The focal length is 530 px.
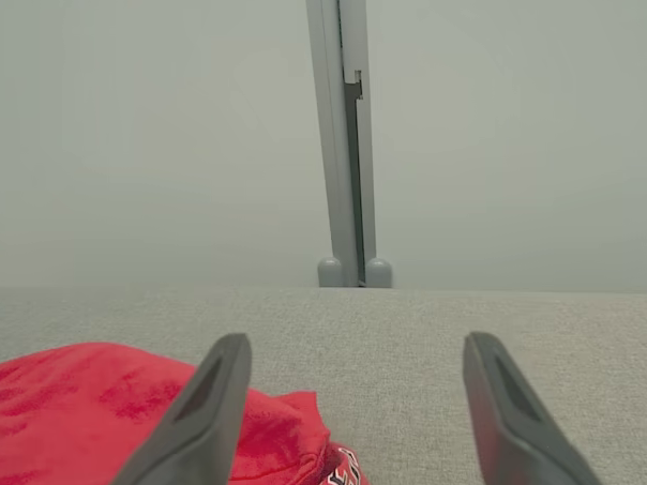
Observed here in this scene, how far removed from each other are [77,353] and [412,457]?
200 millimetres

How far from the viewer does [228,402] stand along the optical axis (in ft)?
0.287

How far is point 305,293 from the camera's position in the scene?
1.543ft

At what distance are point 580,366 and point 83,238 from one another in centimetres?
78.5

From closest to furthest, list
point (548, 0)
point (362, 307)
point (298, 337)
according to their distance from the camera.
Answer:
1. point (298, 337)
2. point (362, 307)
3. point (548, 0)

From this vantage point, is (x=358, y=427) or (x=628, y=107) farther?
(x=628, y=107)

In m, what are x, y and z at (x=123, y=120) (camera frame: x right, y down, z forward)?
(-0.280, -0.169, 0.776)

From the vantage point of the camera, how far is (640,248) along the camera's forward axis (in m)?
0.697

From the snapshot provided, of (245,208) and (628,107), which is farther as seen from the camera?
(245,208)

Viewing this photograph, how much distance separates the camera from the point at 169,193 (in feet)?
2.664

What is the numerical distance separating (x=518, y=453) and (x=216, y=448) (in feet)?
0.151

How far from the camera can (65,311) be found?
47.5cm

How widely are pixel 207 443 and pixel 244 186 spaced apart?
2.364 ft

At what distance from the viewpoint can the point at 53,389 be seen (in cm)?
28.5

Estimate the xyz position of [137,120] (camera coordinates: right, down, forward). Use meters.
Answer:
(-0.260, -0.168, 0.772)

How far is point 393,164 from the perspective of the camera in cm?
72.4

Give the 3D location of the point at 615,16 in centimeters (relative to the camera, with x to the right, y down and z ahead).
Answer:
(32.3, -25.0, 59.6)

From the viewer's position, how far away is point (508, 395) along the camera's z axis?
85 millimetres

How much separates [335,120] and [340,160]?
0.175ft

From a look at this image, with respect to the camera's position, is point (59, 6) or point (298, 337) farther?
point (59, 6)

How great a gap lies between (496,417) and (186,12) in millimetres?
721

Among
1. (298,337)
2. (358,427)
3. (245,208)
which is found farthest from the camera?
(245,208)

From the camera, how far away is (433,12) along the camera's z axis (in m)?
0.638
